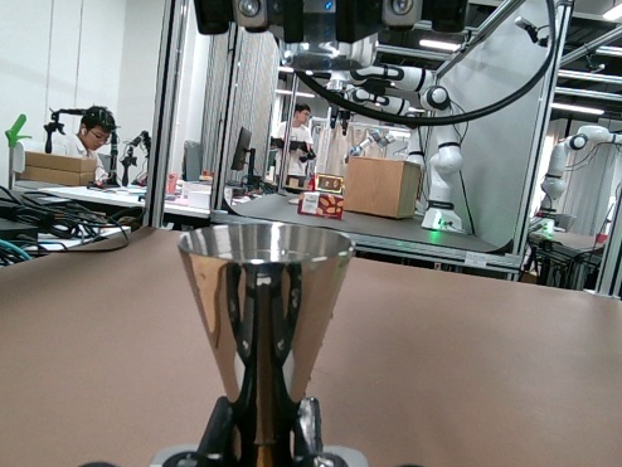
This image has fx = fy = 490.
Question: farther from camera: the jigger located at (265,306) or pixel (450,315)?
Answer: Pixel (450,315).

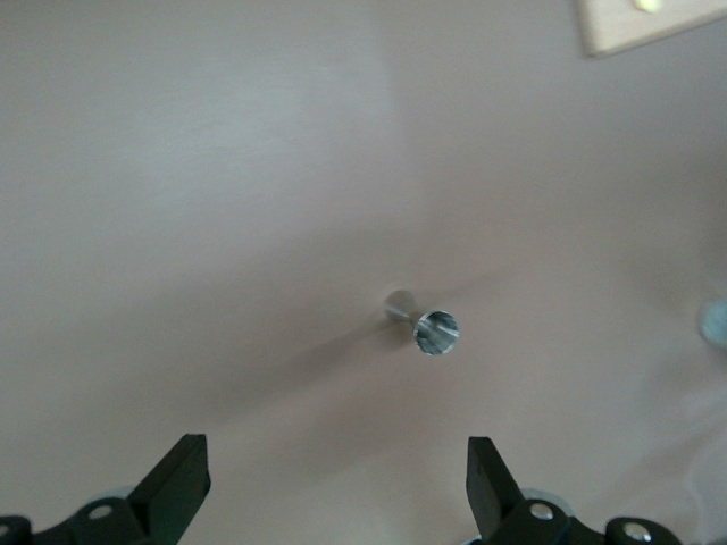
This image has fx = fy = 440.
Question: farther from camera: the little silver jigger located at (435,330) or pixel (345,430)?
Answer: Pixel (345,430).

